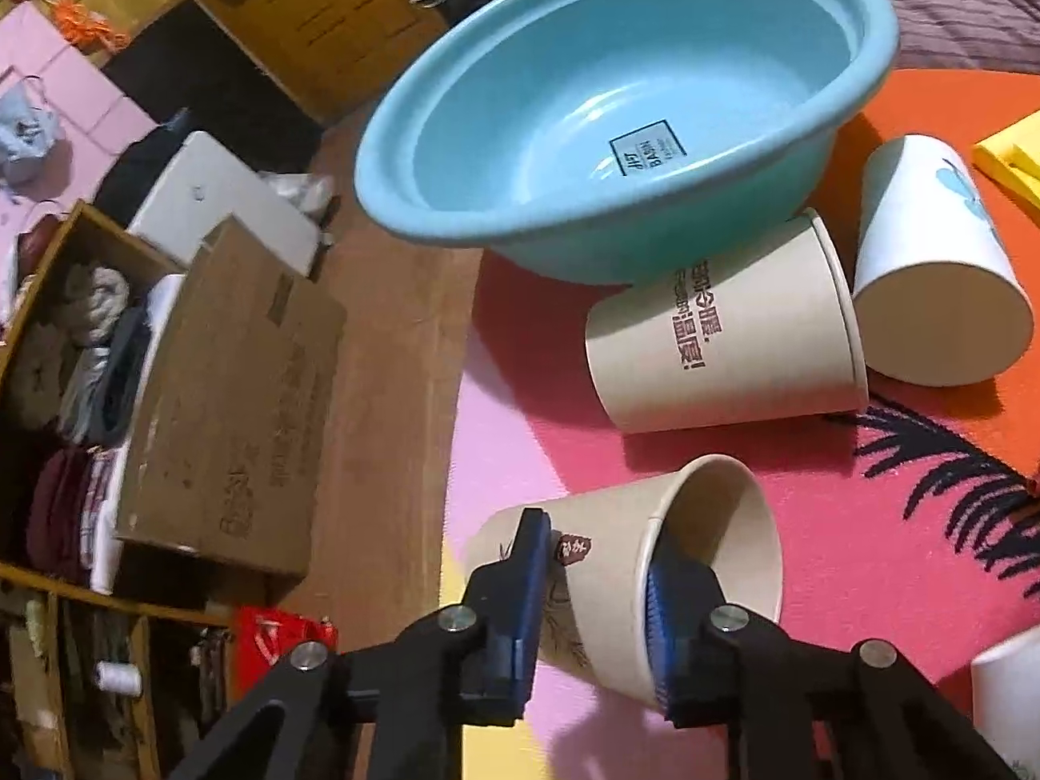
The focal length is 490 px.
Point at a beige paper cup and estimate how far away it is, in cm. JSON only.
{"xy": [750, 334], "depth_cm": 14.4}
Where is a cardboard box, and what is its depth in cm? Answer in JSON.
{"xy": [226, 431], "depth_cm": 86.2}
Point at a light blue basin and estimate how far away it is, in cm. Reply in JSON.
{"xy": [647, 106], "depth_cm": 28.1}
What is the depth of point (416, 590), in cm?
82.5
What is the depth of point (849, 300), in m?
0.13
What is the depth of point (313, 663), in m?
0.06
